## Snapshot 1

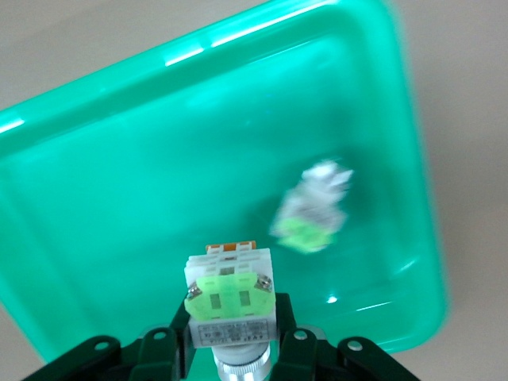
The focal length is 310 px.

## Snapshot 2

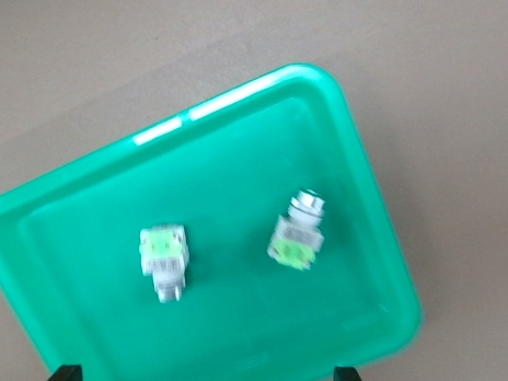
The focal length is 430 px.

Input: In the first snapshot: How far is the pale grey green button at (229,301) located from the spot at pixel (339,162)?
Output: 0.136 meters
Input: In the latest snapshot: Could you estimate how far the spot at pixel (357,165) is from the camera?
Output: 0.356 meters
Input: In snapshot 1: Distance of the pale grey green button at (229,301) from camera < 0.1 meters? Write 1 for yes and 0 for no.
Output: 0
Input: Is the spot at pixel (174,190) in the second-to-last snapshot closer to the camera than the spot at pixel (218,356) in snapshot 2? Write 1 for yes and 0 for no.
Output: 1
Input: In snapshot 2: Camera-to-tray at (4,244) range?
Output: 0.355 meters
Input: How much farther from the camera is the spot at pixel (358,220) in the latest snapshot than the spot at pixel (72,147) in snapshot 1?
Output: 0.160 meters
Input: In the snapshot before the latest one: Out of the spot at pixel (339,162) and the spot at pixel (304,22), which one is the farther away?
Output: The spot at pixel (339,162)
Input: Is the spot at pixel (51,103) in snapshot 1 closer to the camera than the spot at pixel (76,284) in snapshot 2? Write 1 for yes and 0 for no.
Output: 1
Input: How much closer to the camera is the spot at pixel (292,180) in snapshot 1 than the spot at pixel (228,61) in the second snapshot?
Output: 0.133 meters
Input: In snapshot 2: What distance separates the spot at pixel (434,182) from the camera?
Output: 0.384 meters
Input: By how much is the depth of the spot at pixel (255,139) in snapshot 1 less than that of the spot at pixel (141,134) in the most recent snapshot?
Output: 0.122 meters
